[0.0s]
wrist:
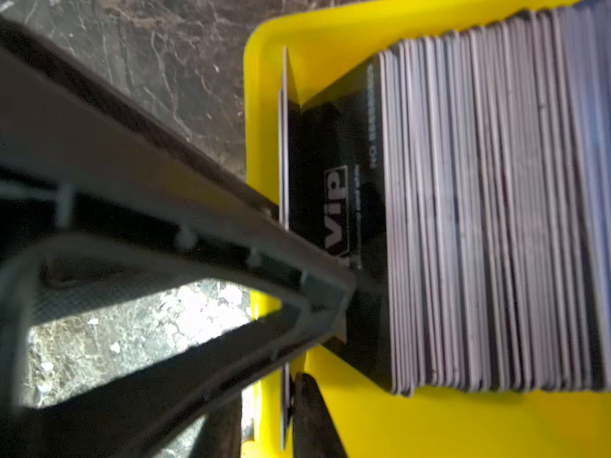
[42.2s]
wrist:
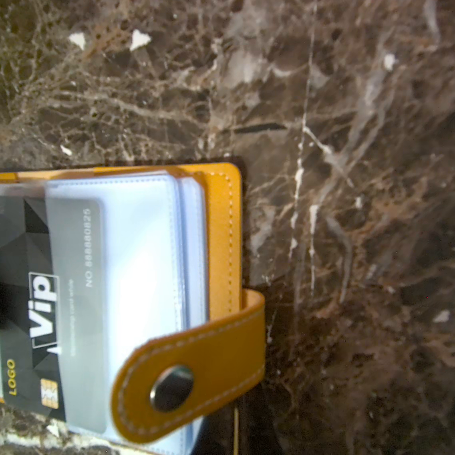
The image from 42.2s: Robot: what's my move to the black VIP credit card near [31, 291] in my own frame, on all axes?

Left: 80 mm, up: 16 mm, forward: 24 mm.

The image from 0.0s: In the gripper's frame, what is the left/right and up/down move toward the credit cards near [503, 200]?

Right: 60 mm, up: 46 mm.

